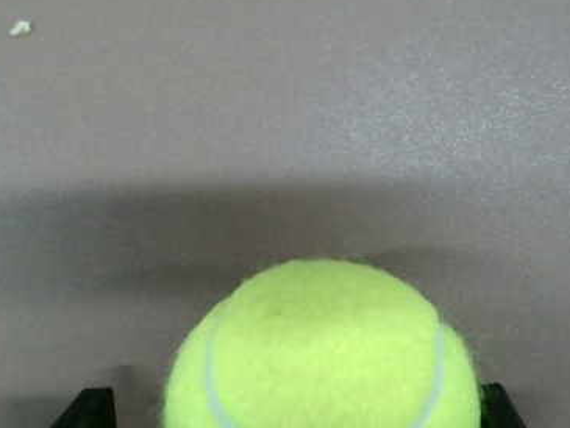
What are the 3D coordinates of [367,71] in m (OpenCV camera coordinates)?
(0.022, -0.039, 0.161)

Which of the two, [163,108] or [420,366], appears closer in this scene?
[420,366]

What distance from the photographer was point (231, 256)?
0.167 m

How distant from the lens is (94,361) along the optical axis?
171mm

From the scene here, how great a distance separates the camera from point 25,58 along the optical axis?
0.169 metres

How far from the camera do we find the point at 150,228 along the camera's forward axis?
169mm

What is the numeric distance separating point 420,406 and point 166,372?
0.267 ft

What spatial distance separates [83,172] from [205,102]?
38mm

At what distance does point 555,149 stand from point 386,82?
0.049 meters

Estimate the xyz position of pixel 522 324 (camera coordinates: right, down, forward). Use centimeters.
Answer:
(6.4, 3.0, 16.0)

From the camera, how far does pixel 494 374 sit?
16.1cm

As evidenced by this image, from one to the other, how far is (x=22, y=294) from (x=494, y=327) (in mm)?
128

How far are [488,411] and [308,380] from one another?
4.8 centimetres

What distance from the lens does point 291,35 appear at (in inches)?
6.39

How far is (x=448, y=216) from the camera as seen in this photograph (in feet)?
0.526

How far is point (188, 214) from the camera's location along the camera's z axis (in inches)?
6.59

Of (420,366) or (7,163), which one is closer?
(420,366)

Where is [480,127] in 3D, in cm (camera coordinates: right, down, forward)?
(5.3, -2.3, 15.9)

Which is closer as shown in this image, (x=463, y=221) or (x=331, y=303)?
(x=331, y=303)

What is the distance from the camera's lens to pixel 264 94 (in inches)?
6.44

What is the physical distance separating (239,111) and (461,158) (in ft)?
0.201
